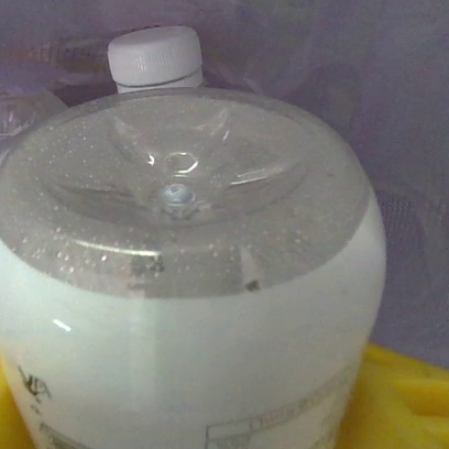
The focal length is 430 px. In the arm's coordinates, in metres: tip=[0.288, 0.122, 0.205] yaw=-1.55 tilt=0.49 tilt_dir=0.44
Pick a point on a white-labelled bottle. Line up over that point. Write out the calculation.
White-labelled bottle: pixel (175, 300)
Going straight down, the gripper lands at: (181, 364)
Gap right in the picture ≈ 0.008 m
Gap up in the picture ≈ 0.023 m
Picture right, in the arm's axes = (cos(yaw), sin(yaw)) = (cos(-1.55), sin(-1.55)) = (0.021, -1.000)
Picture up, in the arm's axes = (-sin(yaw), cos(yaw)) = (1.000, 0.021)
Move = gap right × picture right + gap up × picture up = 0.008 × (0.021, -1.000) + 0.023 × (1.000, 0.021) = (0.023, -0.008) m
New position = tip + move = (0.288, 0.122) + (0.023, -0.008) = (0.311, 0.114) m
Distance to move = √(0.023² + (-0.008)²) = 0.024 m
Lined up before the move (within 0.02 m)? 0.024 ≥ 0.02, so no
